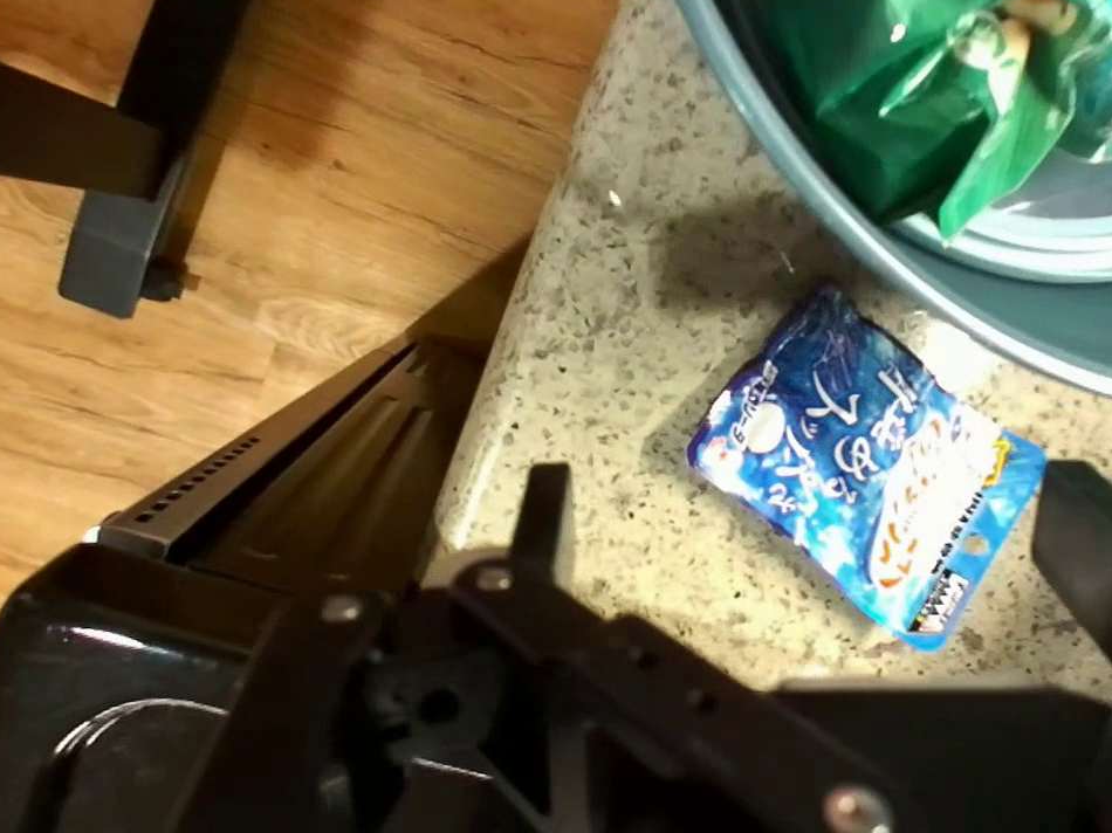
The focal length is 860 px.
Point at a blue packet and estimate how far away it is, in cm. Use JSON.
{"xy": [877, 472], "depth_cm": 28.8}
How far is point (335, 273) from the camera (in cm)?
107.6
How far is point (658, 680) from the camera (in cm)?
8.9
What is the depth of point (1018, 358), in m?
0.177
